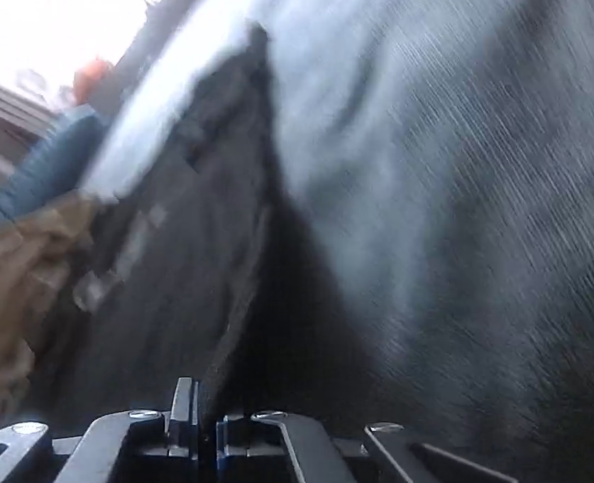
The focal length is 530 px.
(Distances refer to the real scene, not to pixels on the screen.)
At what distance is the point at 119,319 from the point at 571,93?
34.1 cm

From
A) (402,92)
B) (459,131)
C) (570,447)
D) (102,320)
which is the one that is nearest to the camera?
(570,447)

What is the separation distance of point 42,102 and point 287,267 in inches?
97.75

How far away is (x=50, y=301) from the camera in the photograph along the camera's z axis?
29.02 inches

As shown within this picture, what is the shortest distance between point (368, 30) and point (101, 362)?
0.294 meters

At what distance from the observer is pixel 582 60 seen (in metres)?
0.143

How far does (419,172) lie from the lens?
18.2cm

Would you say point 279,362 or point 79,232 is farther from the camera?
point 79,232

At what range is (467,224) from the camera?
153 millimetres

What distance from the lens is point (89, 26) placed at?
2576mm

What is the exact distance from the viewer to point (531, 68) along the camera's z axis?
6.29 inches

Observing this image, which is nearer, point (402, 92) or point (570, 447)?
point (570, 447)

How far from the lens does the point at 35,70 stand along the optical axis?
2.462 meters

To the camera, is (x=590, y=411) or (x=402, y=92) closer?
(x=590, y=411)

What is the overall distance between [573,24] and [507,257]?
0.282ft

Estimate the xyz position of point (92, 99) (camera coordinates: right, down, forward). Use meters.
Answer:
(-0.951, -0.690, 2.340)

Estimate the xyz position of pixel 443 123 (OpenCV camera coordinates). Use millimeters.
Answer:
(54, -42, 185)

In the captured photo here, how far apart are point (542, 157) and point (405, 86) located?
9.2 centimetres

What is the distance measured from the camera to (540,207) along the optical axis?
0.134 metres

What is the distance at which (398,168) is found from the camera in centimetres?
19.4

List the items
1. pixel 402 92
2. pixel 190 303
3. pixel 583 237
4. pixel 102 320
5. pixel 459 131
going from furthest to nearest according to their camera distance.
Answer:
pixel 102 320 > pixel 190 303 > pixel 402 92 > pixel 459 131 > pixel 583 237

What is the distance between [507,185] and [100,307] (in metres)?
0.400

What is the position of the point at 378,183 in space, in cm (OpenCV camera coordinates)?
(3.1, -2.2, 20.0)
